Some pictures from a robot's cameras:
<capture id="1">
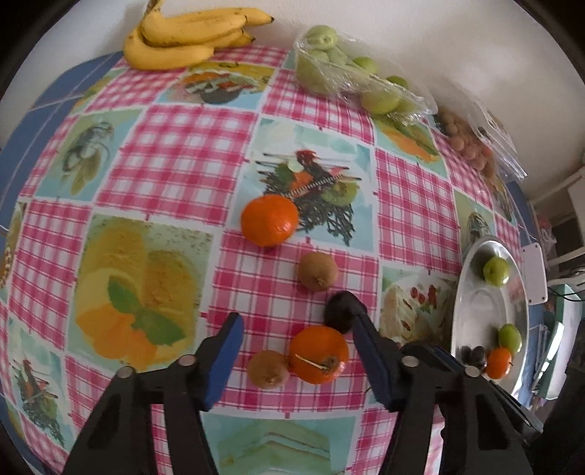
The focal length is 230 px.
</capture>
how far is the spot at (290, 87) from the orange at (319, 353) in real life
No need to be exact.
about 0.27m
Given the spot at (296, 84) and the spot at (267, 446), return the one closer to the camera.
the spot at (267, 446)
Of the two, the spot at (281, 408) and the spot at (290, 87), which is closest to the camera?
the spot at (281, 408)
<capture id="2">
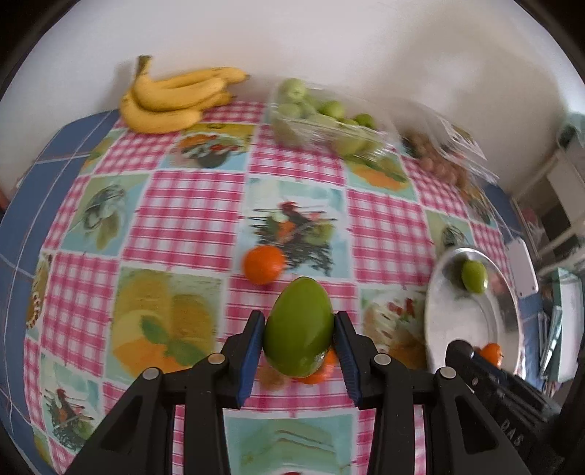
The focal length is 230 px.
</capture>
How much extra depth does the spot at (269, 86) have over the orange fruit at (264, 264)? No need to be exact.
about 0.13m
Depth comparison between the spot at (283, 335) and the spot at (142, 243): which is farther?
the spot at (142, 243)
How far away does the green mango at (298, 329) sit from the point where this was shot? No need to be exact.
about 0.10m
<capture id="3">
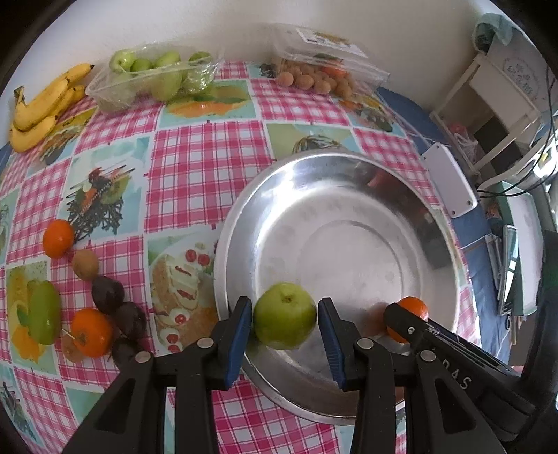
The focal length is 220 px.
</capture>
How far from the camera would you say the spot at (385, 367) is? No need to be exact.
about 0.06m
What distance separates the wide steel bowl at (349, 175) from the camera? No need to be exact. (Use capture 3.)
about 0.20m
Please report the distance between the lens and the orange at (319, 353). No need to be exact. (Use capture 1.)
about 0.12m
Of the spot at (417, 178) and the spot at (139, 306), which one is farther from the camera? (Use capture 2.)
the spot at (417, 178)
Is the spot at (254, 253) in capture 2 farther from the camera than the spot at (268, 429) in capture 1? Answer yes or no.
yes
